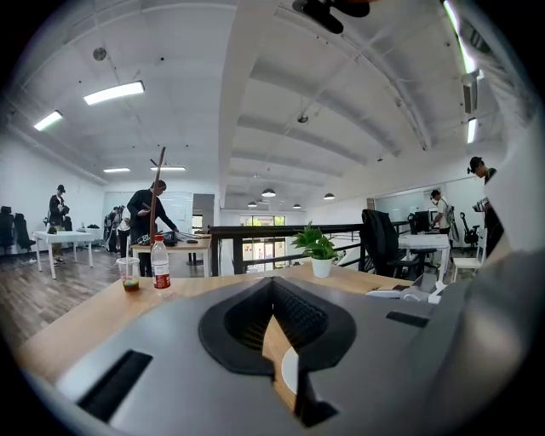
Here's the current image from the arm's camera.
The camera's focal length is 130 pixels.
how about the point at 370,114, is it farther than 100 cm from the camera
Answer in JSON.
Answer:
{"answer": true}
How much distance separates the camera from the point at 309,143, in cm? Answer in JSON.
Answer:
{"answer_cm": 376.0}
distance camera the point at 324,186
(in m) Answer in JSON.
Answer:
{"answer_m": 6.725}
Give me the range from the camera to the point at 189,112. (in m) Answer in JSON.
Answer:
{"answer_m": 2.309}
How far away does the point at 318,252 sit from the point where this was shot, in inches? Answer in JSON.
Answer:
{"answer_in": 24.2}
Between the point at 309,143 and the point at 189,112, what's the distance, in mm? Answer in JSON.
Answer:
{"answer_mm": 3538}
